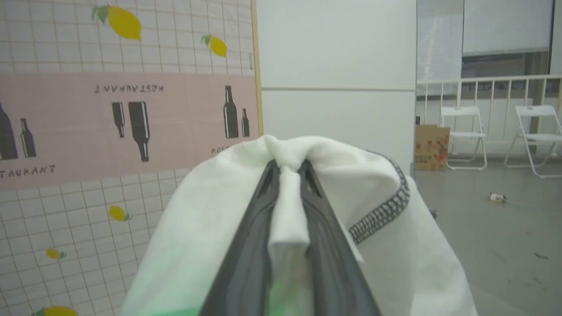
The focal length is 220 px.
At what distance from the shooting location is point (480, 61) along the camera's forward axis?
2.895 meters

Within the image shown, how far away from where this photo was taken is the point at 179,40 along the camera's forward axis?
654 millimetres

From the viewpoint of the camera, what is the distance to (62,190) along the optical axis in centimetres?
55.9

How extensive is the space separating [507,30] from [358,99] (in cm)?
330.6

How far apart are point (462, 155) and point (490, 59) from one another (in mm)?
1397

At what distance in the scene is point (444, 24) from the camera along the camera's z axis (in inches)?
115.87

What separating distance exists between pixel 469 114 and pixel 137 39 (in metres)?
3.871

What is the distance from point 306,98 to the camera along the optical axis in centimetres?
107.4

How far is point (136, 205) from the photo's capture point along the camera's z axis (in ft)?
2.125

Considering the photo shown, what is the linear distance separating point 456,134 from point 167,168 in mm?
3494

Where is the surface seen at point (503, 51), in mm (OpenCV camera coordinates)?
(3083, -1363, 2776)

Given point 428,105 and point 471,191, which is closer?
point 471,191

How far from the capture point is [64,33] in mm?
522

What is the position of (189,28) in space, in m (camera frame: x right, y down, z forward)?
(-0.286, -0.382, 0.664)

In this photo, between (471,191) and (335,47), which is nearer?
(335,47)

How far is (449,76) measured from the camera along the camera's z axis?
304.6 centimetres

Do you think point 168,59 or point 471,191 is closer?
point 168,59

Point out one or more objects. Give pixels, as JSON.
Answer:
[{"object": "garment", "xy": [210, 219]}]
